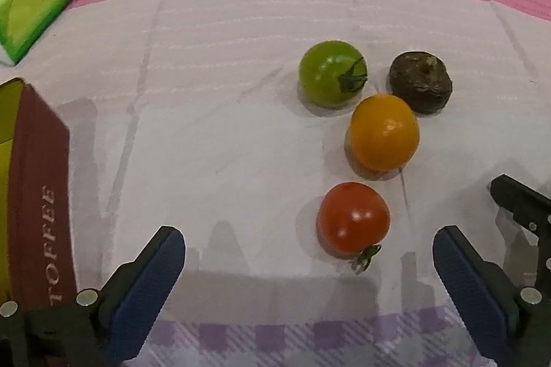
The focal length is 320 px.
Query: Would cropping away the right half of the photo leave the dark brown wrinkled fruit at (420,82) in it?
Result: no
Query: Spin the picture a full turn in its own plane. Which side of the green tomato at (333,72) is the dark brown wrinkled fruit at (420,82) on then, right or left?
Result: right
Query: Which side of the open gold-lined toffee tin at (41,181) would you tap to send it away from the middle of the picture, right or left?
Result: right
